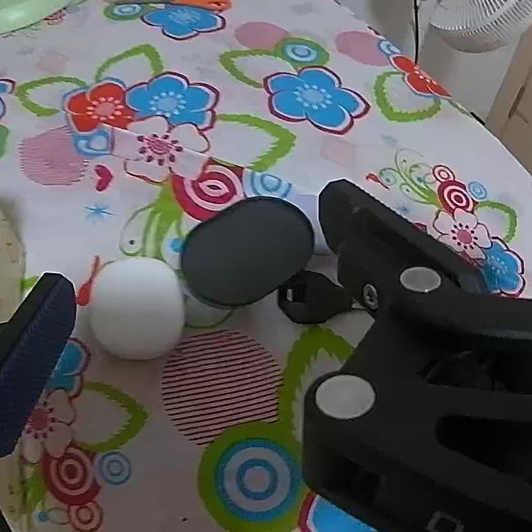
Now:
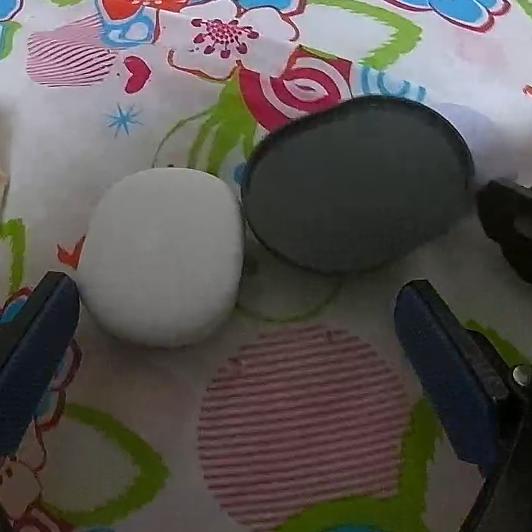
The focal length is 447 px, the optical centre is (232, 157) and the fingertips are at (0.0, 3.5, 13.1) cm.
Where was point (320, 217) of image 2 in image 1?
[221, 270]
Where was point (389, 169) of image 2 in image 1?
[260, 242]
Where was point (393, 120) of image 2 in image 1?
[267, 211]
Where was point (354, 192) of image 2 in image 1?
[239, 256]
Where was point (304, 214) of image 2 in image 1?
[211, 269]
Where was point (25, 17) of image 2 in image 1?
[10, 122]
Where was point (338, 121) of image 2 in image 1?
[235, 212]
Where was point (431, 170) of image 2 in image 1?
[290, 243]
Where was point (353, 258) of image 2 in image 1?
[245, 296]
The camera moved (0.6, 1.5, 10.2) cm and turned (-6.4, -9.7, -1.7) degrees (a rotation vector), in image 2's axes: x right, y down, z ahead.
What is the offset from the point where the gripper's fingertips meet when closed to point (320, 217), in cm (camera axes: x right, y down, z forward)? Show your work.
Same point in image 1: (221, 270)
Lens distortion: too large to triangulate
Estimated depth ≈ 12.3 cm
Right of the camera = (x - centre x) * depth / focal length = (320 - 232) * 12.3 / 447 = 2.4 cm
Down from the camera = (y - centre y) * depth / focal length = (217 - 157) * 12.3 / 447 = 1.7 cm
From the fingertips = (right, down, depth) - fingertips = (2.4, 1.7, 12.3) - (0.0, 3.5, 13.1) = (2.4, -1.8, -0.8) cm
Between the fingers? no
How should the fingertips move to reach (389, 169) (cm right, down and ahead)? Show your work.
Same point in image 1: (260, 242)
Lens distortion: too large to triangulate
Estimated depth ≈ 12.8 cm
Right of the camera ≈ 4.7 cm
Down from the camera ≈ 0.4 cm
From the fingertips = (right, down, depth) - fingertips = (4.7, 0.4, 12.8) - (0.0, 3.5, 13.1) = (4.7, -3.1, -0.3) cm
Between the fingers? no
